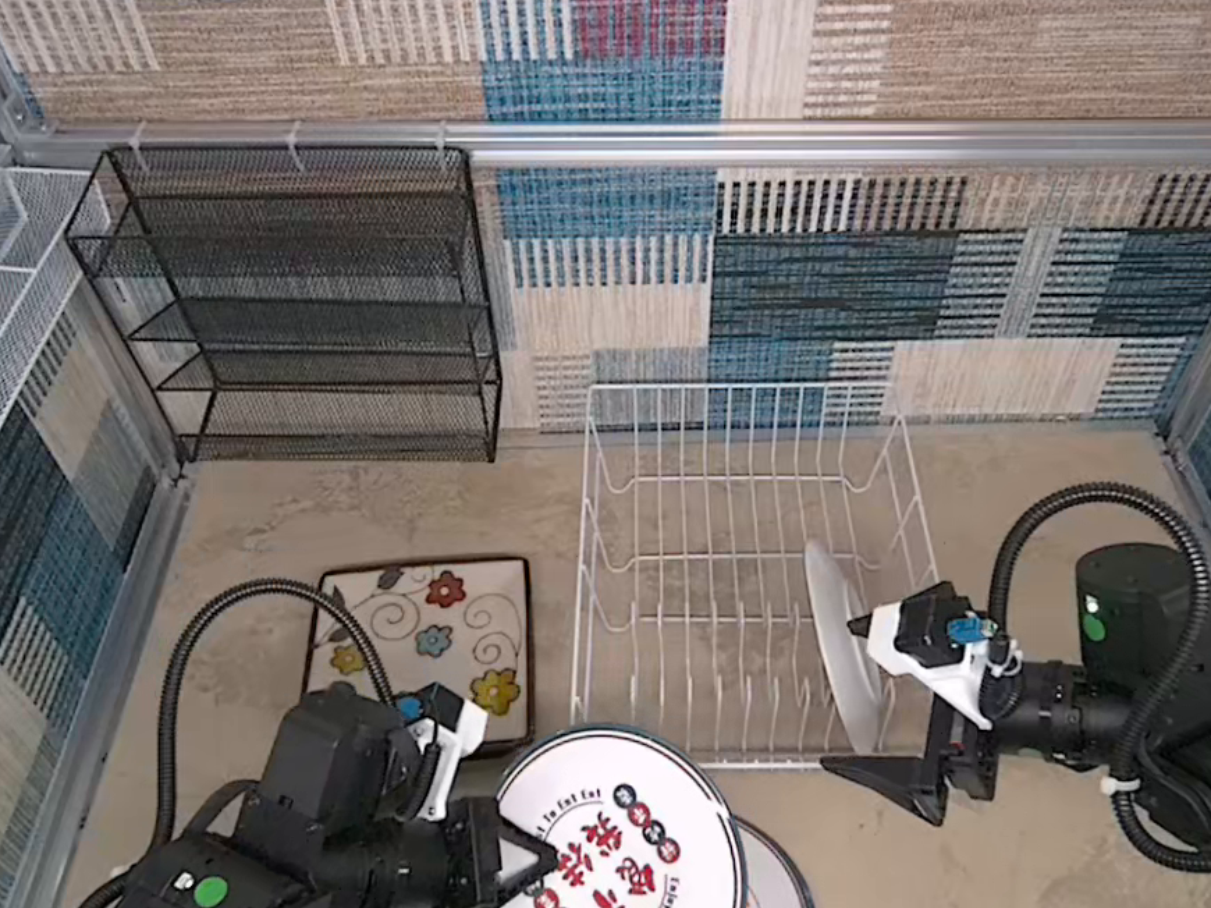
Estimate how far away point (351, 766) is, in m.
0.57
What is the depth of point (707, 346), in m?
1.17
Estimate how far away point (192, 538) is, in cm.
116.7
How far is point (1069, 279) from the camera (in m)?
1.12
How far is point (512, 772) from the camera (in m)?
0.72
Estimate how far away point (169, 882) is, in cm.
51.0
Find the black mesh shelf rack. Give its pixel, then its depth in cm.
(281, 304), 111.7 cm
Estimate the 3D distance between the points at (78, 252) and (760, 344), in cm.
67.1
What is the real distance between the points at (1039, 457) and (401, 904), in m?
0.92
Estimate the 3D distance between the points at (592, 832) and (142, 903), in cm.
31.3
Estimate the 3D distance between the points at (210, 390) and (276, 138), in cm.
33.8
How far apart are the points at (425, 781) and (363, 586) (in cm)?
48.3
